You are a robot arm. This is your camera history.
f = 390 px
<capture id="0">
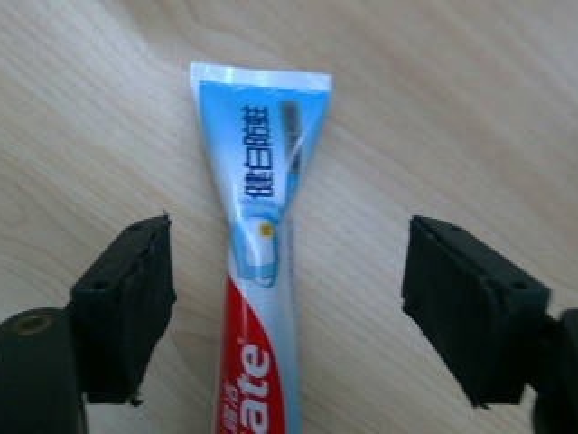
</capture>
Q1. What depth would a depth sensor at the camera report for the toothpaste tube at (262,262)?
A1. 13.6 cm.

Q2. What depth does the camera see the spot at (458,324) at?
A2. 8.1 cm.

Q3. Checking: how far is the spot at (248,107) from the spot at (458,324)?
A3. 11.2 cm.

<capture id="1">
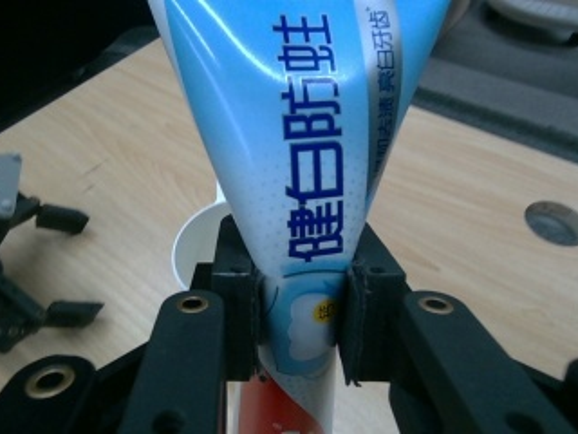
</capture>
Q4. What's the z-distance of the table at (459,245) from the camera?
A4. 34.5 cm.

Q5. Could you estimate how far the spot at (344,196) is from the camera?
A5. 7.4 cm.

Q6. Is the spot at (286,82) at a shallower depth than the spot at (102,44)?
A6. Yes.

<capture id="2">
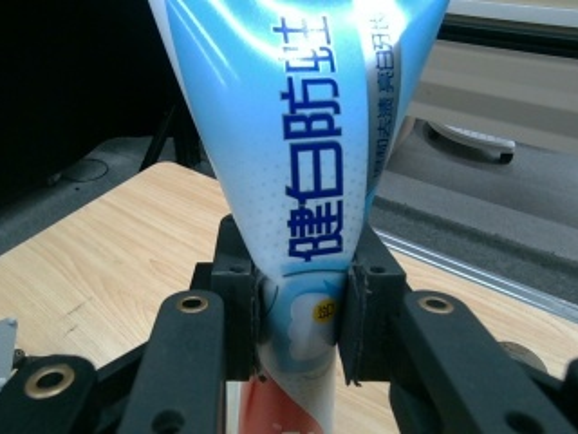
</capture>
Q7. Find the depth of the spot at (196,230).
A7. 50.8 cm.

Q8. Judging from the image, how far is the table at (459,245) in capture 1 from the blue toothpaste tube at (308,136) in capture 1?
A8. 31.3 cm.

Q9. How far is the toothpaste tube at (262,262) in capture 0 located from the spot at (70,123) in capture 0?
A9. 10.7 cm.

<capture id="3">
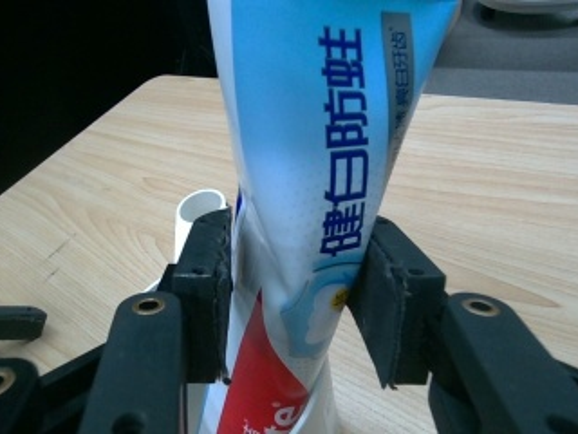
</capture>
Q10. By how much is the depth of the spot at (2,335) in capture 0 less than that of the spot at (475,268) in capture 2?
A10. 123.2 cm.

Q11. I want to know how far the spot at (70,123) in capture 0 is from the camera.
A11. 16.5 cm.

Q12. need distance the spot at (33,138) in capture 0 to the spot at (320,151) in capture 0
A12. 12.8 cm.

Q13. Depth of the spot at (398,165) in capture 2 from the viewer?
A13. 177.7 cm.

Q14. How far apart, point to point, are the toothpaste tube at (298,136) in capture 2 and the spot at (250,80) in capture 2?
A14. 1.3 cm.

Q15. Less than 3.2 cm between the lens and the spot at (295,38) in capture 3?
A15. No.

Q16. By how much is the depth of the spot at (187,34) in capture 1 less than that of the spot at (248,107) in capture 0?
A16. 9.2 cm.

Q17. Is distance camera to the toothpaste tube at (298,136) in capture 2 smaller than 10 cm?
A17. Yes.

